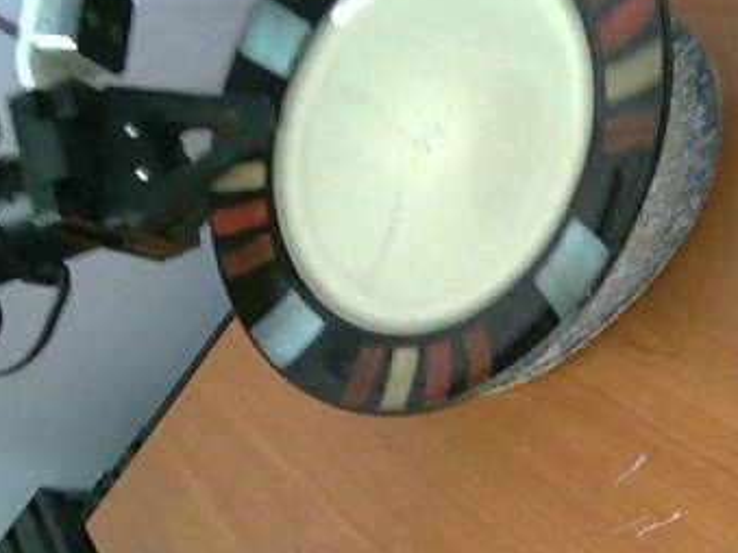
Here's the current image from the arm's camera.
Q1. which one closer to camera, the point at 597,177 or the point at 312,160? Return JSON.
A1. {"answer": "point at 597,177"}

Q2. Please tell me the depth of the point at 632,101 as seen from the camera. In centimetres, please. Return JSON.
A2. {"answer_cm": 28}

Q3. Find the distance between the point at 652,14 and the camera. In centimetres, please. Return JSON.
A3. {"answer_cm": 27}

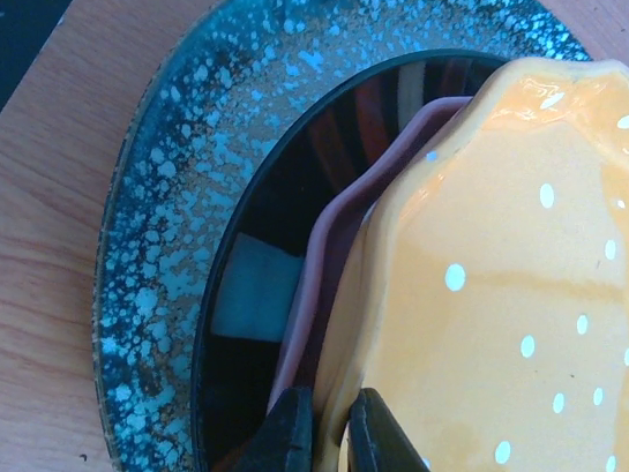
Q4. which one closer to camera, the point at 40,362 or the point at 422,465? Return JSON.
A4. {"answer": "point at 422,465"}

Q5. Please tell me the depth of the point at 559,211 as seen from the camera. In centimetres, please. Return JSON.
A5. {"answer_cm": 15}

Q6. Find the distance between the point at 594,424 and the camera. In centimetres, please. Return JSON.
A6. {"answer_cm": 16}

